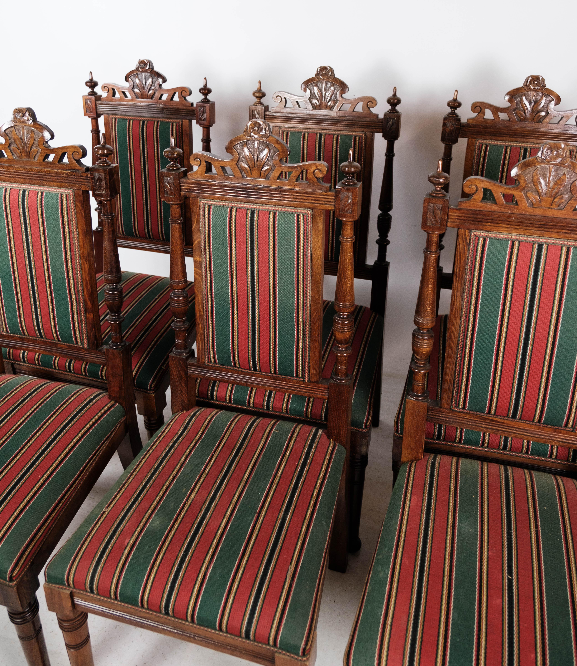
* **the chair backrest at 261,266 camera distance:** 1.65 metres
* **distance from camera to the striped seat cushion at 216,527:** 1.53 metres
* **true distance the chair back post at 343,351 to the chair backrest at 261,266:** 0.21 metres
* **depth order the back panel of chair at 333,144 vs the chair back post at 343,351 - farther:** the back panel of chair
* **Distance (the wooden chair frame at 149,107, the back panel of chair at 333,144):** 0.48 metres
* **point 228,109 to the striped seat cushion at 216,527 dist:** 1.38 metres
